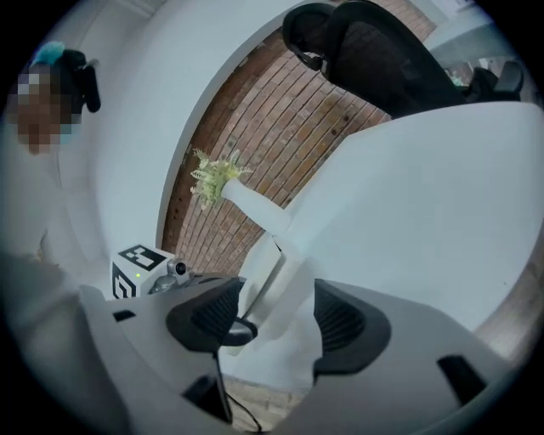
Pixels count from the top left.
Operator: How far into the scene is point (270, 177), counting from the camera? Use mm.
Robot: 711 mm
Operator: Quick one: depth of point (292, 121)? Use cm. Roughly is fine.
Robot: 58 cm
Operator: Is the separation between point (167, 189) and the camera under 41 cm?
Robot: No
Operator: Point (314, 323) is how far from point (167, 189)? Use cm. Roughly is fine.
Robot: 102 cm
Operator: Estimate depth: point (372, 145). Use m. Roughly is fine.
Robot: 0.23 m
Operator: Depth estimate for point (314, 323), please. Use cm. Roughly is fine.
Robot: 11 cm
